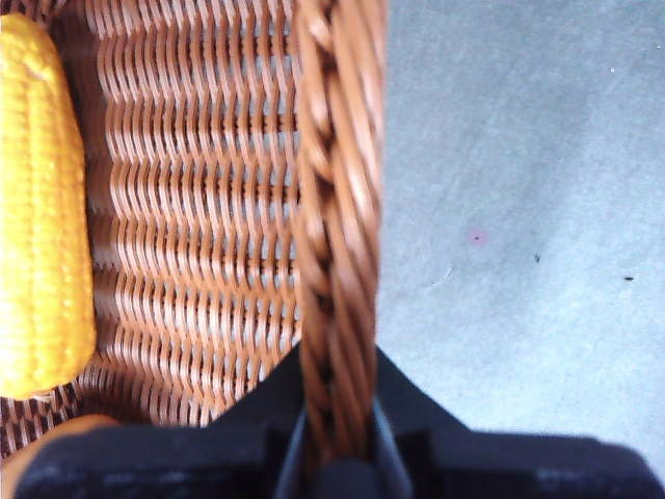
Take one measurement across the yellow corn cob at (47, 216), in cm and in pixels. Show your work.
Real span ≈ 14.7 cm
Edges: (47, 36), (47, 389)
Span in pixels = 389 − 36 = 353 px
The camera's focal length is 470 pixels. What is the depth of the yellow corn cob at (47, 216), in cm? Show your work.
Distance from the camera = focal length × real span / span in pixels = 470 × 14.7 / 353 = 19.6 cm
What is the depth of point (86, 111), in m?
0.209
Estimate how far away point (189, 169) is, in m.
0.191
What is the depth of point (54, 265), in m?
0.196
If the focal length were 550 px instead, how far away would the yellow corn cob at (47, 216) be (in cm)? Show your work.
Distance from the camera = focal length × real span / span in pixels = 550 × 14.7 / 353 = 22.9 cm
